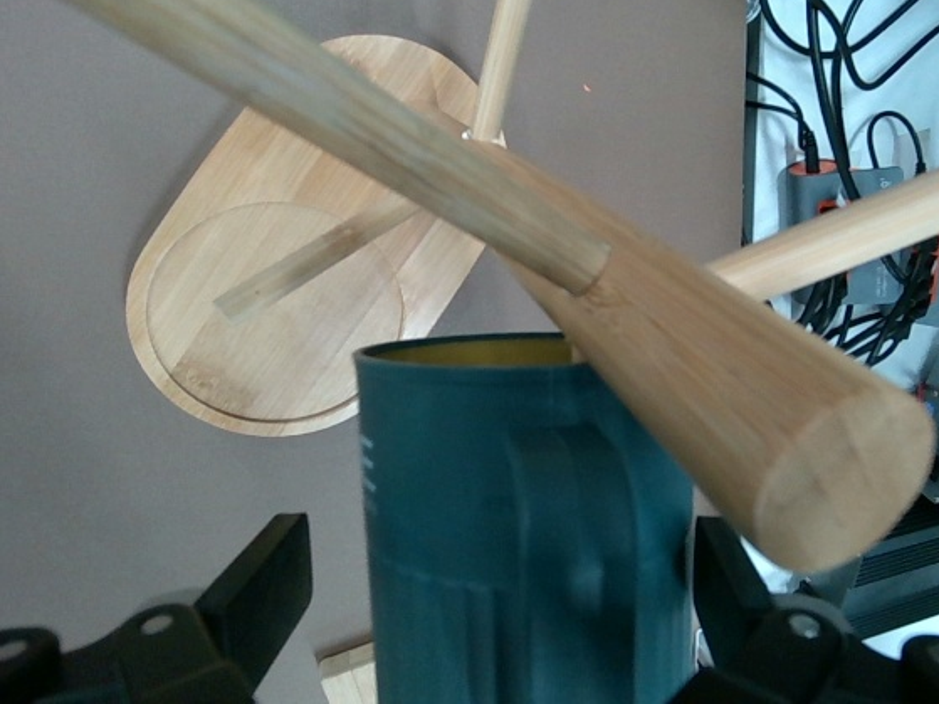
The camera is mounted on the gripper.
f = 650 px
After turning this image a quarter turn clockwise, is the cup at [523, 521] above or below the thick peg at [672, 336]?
above
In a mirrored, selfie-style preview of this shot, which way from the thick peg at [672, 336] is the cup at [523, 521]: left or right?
right
